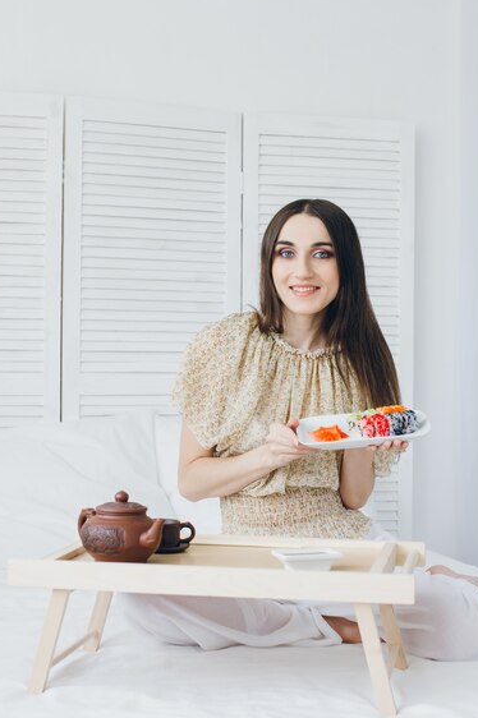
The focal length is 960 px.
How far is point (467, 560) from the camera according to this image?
3.14 metres

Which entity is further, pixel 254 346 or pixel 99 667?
pixel 254 346

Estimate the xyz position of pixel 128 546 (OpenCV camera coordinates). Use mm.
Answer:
(-166, 282, 1435)

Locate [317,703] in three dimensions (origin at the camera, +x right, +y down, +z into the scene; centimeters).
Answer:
(11, 50, 138)

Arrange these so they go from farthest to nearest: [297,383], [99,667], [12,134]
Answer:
[12,134]
[297,383]
[99,667]

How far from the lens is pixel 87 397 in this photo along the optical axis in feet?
9.86

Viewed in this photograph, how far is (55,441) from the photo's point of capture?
2.69 meters

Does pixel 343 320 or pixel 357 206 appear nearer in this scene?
pixel 343 320

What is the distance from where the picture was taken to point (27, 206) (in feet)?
9.73

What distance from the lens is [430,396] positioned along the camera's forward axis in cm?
330

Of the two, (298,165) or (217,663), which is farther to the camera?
(298,165)

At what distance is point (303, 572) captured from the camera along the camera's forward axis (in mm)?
1342

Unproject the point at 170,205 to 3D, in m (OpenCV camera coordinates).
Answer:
(-0.22, -0.49, 3.08)

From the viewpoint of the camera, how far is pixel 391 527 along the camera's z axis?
3.20 metres

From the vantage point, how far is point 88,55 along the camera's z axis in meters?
3.07

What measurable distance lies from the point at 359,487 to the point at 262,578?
67 cm

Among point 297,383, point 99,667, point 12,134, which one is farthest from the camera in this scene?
point 12,134

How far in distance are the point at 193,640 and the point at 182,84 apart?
2035mm

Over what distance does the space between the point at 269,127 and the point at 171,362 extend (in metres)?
0.83

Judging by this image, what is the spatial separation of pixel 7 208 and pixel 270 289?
4.02 ft

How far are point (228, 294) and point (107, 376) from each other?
472 mm

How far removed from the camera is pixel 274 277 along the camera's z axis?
2043mm

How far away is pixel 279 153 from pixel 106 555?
6.53 feet
